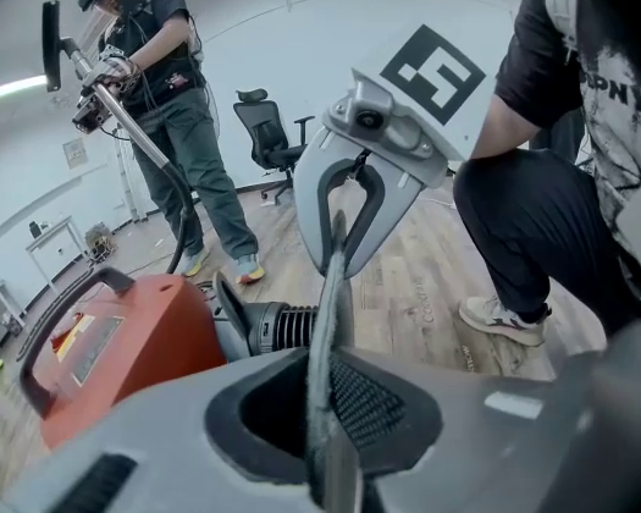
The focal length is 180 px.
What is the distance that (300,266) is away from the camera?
0.908 meters

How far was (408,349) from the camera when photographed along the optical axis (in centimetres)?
49.1

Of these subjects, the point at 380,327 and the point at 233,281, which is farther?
the point at 233,281

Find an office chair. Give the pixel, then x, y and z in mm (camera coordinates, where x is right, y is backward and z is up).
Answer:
(270, 138), at (-507, -1699, 1239)

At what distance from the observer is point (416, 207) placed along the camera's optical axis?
50.59 inches

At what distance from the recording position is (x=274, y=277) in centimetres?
87.0

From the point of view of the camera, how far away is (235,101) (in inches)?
71.08

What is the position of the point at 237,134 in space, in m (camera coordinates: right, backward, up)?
(-1.082, -2.062, 1.634)

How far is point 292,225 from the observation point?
4.312ft

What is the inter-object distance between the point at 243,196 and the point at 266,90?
137.7 cm

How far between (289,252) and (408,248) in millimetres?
635

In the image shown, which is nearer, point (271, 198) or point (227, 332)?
point (227, 332)

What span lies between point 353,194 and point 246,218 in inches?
40.01

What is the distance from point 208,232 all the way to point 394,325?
5.360 ft

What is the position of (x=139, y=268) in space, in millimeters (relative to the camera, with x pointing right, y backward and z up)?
(-1618, -1229, -101)

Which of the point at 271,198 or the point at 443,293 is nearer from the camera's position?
the point at 443,293

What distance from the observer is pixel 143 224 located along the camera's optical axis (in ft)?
8.768

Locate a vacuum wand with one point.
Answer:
(130, 120)

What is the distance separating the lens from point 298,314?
148 mm

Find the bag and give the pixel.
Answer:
[332,315]
